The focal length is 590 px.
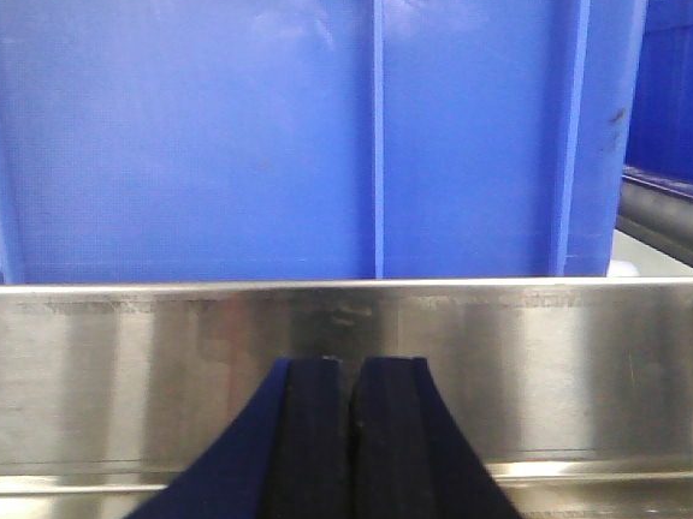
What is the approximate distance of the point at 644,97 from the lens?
1.615 feet

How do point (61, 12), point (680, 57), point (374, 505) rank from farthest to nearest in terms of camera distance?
point (680, 57), point (61, 12), point (374, 505)

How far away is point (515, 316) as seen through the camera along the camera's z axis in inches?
8.63

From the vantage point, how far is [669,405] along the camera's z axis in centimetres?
22.3

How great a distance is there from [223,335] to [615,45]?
0.564ft

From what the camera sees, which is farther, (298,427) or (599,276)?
(599,276)

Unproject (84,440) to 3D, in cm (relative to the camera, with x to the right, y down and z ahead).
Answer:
(-9.4, 6.5, 21.8)

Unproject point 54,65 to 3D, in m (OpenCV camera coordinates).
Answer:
(-0.100, -0.067, 0.202)

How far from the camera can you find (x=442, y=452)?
0.086 m

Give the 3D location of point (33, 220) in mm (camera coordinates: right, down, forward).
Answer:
(-115, -14, 219)

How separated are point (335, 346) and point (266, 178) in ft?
0.221

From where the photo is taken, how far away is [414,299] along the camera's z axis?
0.219 m

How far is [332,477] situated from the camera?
0.079 metres

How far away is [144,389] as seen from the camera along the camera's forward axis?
0.707ft

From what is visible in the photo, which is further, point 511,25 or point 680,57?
point 680,57

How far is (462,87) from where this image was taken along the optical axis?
0.212 metres

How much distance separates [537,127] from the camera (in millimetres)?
218

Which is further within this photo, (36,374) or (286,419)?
(36,374)

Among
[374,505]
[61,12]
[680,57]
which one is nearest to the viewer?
[374,505]

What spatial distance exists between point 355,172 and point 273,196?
0.105 ft

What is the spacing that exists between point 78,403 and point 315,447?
16.0 centimetres

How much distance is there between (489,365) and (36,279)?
6.71 inches

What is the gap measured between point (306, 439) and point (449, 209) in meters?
0.153
